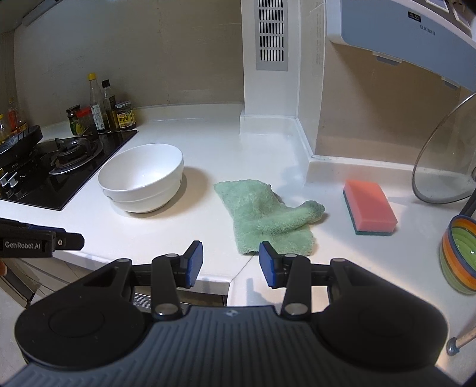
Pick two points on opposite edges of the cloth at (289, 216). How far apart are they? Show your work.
Actual span ≈ 13.9 cm
Edge pixels: (230, 217), (322, 216)
Apparent span = √((322 − 230)² + (217 − 216)²) = 92 px
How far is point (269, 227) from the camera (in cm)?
28.3
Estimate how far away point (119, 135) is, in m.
0.663
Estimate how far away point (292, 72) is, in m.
0.492
